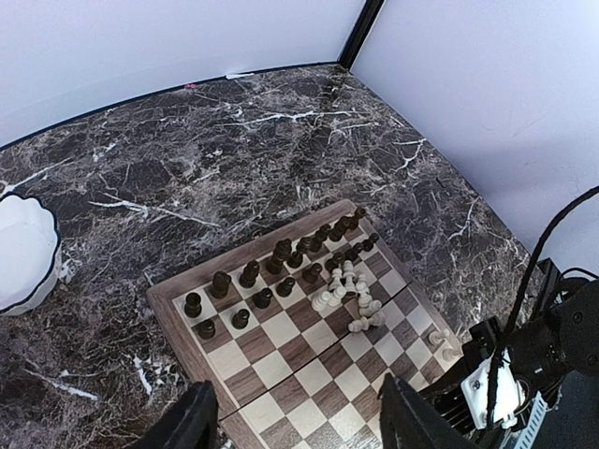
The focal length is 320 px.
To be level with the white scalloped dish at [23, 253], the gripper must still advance one hundred seventy-four millimetres.
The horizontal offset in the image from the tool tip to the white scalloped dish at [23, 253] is three hundred five millimetres to the left.
